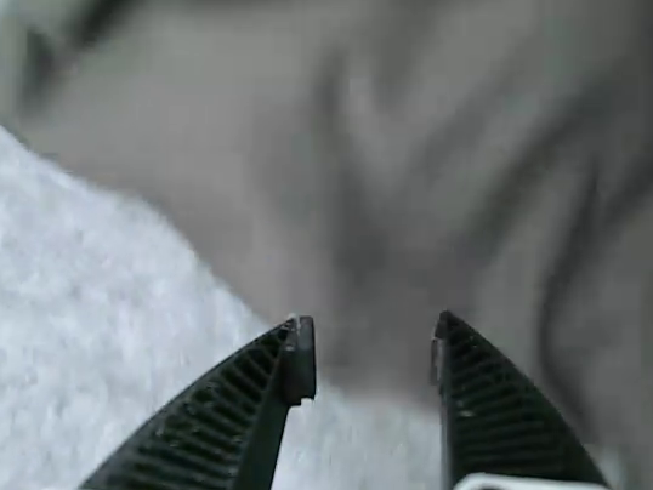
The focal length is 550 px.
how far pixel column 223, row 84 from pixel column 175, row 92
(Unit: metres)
0.017 m

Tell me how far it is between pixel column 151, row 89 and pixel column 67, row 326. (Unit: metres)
0.090 m

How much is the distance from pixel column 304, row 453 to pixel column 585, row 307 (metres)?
0.109 m

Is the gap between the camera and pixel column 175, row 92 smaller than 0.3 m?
yes

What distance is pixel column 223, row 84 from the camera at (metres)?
0.180 m

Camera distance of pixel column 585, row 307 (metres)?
0.180 m

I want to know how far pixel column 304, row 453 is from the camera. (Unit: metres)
0.199 m

